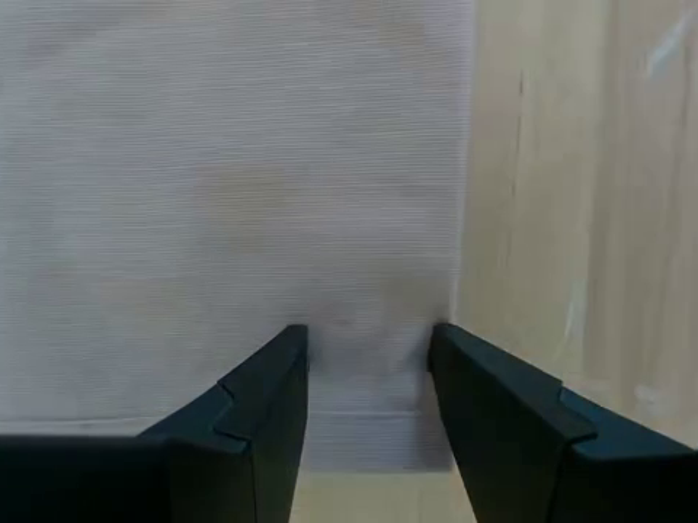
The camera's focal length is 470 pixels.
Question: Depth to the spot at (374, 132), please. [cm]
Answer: 10.4 centimetres

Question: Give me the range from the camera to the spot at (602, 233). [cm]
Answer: 11.0 centimetres

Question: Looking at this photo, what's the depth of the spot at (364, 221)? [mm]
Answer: 106 millimetres

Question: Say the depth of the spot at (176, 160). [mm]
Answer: 102 millimetres

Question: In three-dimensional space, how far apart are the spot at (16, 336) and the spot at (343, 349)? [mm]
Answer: 78 millimetres

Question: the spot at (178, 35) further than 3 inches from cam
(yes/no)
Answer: Yes

